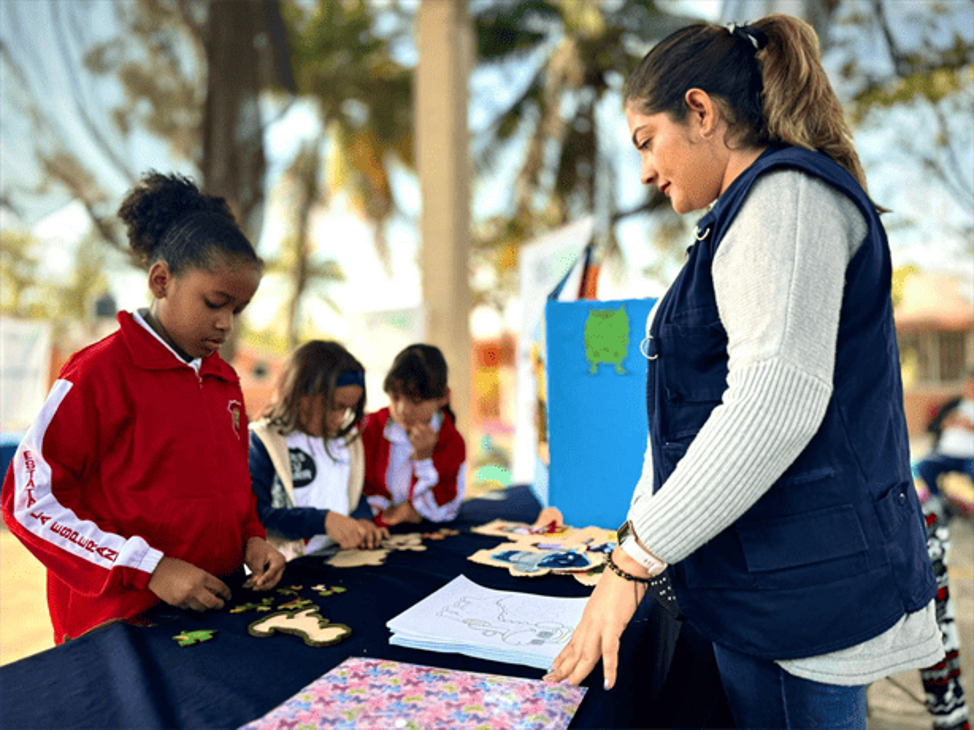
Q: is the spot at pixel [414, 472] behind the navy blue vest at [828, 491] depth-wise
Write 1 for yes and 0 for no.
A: 1
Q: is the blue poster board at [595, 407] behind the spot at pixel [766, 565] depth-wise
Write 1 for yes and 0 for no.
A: 1
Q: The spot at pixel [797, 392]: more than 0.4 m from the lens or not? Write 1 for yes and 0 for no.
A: 1
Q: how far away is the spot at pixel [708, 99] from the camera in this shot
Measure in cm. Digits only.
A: 114.2
